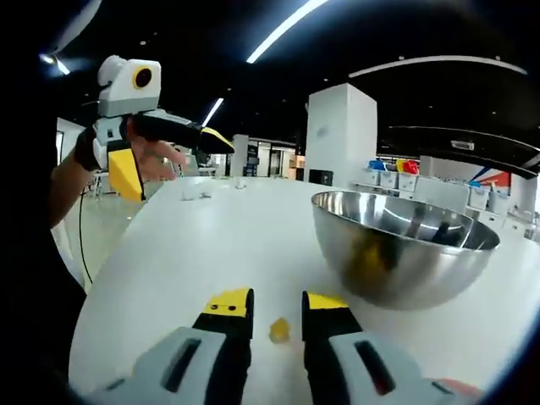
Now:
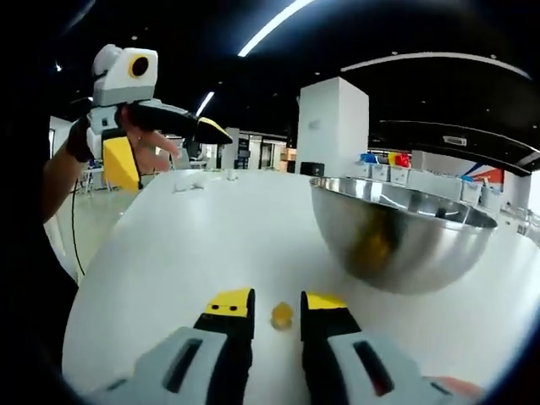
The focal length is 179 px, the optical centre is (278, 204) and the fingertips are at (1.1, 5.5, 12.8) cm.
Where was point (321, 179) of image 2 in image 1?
[323, 195]
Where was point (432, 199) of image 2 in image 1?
[436, 211]
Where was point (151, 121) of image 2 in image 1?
[156, 132]
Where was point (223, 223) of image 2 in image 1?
[229, 233]
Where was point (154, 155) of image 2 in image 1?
[160, 163]
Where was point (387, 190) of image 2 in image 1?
[391, 203]
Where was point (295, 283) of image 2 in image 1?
[297, 291]
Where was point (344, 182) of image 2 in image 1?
[348, 196]
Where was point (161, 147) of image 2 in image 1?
[166, 156]
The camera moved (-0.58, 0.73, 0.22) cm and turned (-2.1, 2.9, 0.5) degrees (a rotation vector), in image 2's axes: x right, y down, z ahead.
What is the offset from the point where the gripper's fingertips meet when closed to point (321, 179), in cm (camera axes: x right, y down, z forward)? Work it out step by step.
Same point in image 1: (323, 195)
Lens distortion: small
Without the rotation = (323, 195) rotated by (2.1, -2.9, -0.5) degrees = (313, 188)
Parallax in y = 188 - 179 = 9 px, too small to triangulate
Depth ~ 19.1 cm
Right of the camera ~ 4.7 cm
Down from the camera ~ -2.8 cm
From the fingertips = (right, down, depth) - fingertips = (4.7, -2.8, 19.1) - (1.1, 5.5, 12.8) = (3.6, -8.3, 6.3) cm
Between the fingers? no
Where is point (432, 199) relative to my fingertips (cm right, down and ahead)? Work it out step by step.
Same point in image 1: (436, 211)
Lens distortion: too large to triangulate
Depth ~ 16.6 cm
Right of the camera ~ 19.7 cm
Down from the camera ~ -0.6 cm
From the fingertips = (right, down, depth) - fingertips = (19.7, -0.6, 16.6) - (1.1, 5.5, 12.8) = (18.6, -6.1, 3.8) cm
Between the fingers? no
